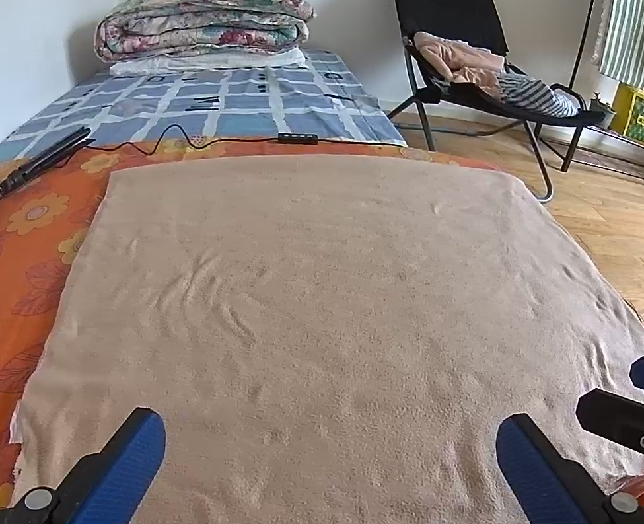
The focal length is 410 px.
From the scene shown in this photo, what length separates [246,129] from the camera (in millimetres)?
783

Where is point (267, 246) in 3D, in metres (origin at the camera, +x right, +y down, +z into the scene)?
(-0.059, -0.018, 0.436)

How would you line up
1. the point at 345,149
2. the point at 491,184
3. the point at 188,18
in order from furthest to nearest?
the point at 188,18 → the point at 345,149 → the point at 491,184

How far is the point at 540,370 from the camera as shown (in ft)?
1.093

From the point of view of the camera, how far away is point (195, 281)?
0.381 metres

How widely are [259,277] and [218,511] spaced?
226 mm

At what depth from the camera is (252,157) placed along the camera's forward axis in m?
0.582

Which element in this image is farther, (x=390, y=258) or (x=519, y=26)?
(x=519, y=26)

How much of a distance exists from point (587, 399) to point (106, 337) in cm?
35.0

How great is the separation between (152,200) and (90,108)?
2.208 ft

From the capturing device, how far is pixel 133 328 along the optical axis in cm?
32.8

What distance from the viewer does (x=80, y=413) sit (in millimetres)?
255

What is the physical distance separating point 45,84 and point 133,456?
1.359 m

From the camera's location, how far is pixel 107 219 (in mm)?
451

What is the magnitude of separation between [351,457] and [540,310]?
27.8 cm

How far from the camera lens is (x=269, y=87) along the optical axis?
41.37 inches

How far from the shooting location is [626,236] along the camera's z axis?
1265 mm

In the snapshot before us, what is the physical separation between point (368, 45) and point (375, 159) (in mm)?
1405

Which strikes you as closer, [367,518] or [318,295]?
[367,518]

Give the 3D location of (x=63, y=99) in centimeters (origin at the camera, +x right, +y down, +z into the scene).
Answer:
(-82.0, -53.9, 103.4)

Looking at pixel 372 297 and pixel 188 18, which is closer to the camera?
pixel 372 297

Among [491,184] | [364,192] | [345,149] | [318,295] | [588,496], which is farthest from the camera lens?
[345,149]

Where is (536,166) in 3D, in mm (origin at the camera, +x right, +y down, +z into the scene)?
(965, -454, 1635)
